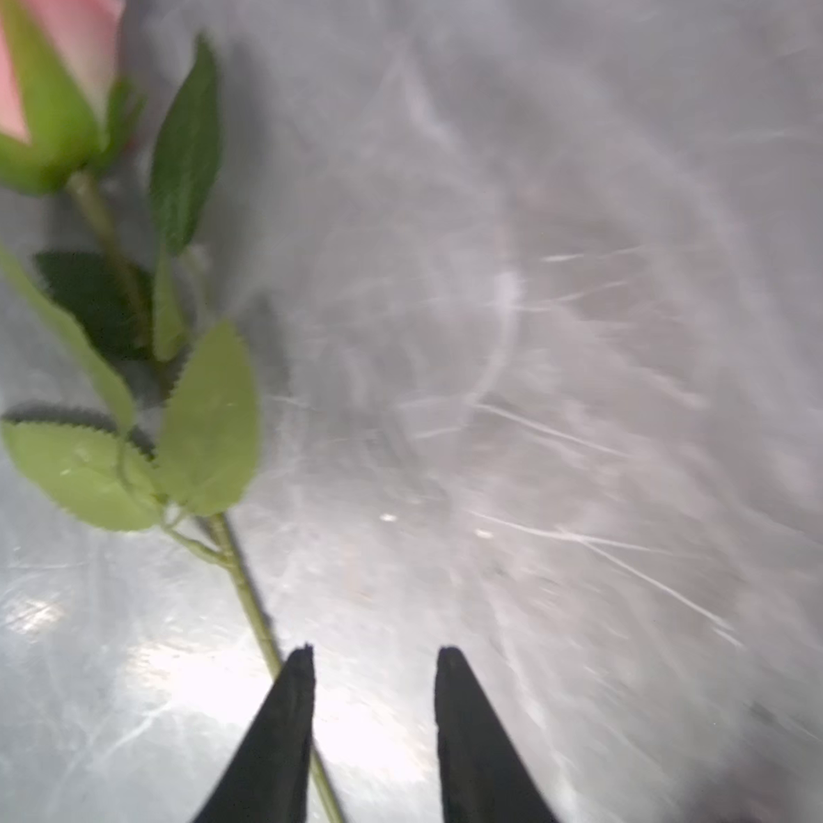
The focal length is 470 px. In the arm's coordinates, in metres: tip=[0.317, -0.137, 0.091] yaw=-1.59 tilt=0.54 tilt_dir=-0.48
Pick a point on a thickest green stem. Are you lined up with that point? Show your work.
Thickest green stem: pixel (82, 186)
Going straight down, the gripper lands at: (319, 564)
Gap right in the picture ≈ -0.069 m
Gap up in the picture ≈ 0.110 m
Picture right, in the arm's axes = (cos(yaw), sin(yaw)) = (cos(-1.59), sin(-1.59)) = (-0.019, -1.000)
Picture up, in the arm's axes = (-sin(yaw), cos(yaw)) = (1.000, -0.019)
Move = gap right × picture right + gap up × picture up = -0.069 × (-0.019, -1.000) + 0.110 × (1.000, -0.019) = (0.111, 0.067) m
Target = tip + move = (0.317, -0.137) + (0.111, 0.067) = (0.428, -0.070) m
Length of the move = √(0.111² + 0.067²) = 0.130 m
Lined up (within 0.02 m)? 0.130 ≥ 0.02, so no
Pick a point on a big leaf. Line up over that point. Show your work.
Big leaf: pixel (207, 450)
Going straight down, the gripper lands at: (319, 564)
Gap right in the picture ≈ -0.037 m
Gap up in the picture ≈ 0.040 m
Picture right, in the arm's axes = (cos(yaw), sin(yaw)) = (cos(-1.59), sin(-1.59)) = (-0.019, -1.000)
Picture up, in the arm's axes = (-sin(yaw), cos(yaw)) = (1.000, -0.019)
Move = gap right × picture right + gap up × picture up = -0.037 × (-0.019, -1.000) + 0.040 × (1.000, -0.019) = (0.041, 0.036) m
Target = tip + move = (0.317, -0.137) + (0.041, 0.036) = (0.358, -0.101) m
Length of the move = √(0.041² + 0.036²) = 0.055 m
Already lined up (within 0.02 m)? 0.055 ≥ 0.02, so no
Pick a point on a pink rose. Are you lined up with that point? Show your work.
Pink rose: pixel (3, 55)
Going straight down, the gripper lands at: (319, 564)
Gap right in the picture ≈ -0.078 m
Gap up in the picture ≈ 0.129 m
Picture right, in the arm's axes = (cos(yaw), sin(yaw)) = (cos(-1.59), sin(-1.59)) = (-0.019, -1.000)
Picture up, in the arm's axes = (-sin(yaw), cos(yaw)) = (1.000, -0.019)
Move = gap right × picture right + gap up × picture up = -0.078 × (-0.019, -1.000) + 0.129 × (1.000, -0.019) = (0.130, 0.076) m
Target = tip + move = (0.317, -0.137) + (0.130, 0.076) = (0.447, -0.061) m
Length of the move = √(0.130² + 0.076²) = 0.151 m
Lined up (within 0.02 m)? 0.151 ≥ 0.02, so no
